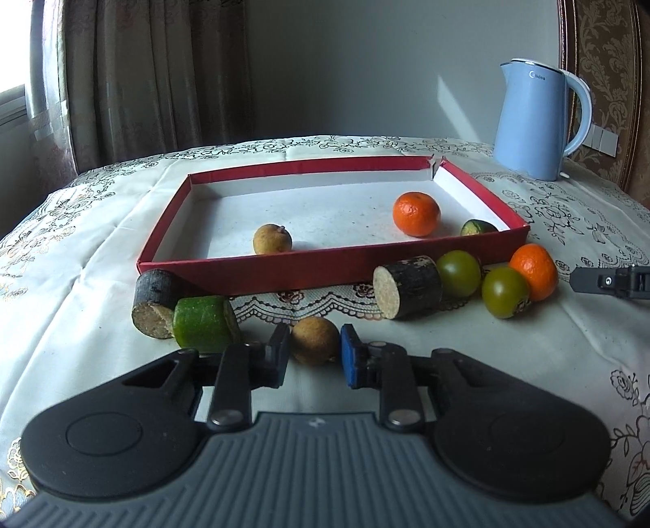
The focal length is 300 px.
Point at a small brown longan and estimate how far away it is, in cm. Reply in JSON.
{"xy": [314, 340], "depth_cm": 14.1}
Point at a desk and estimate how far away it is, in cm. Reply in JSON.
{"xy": [101, 244], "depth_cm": 26.7}
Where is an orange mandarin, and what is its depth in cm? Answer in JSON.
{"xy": [417, 214], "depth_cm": 25.1}
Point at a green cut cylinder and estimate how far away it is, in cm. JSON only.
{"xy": [205, 323], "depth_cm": 15.0}
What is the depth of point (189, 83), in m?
0.80
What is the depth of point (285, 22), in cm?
96.9
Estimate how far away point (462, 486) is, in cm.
3.7
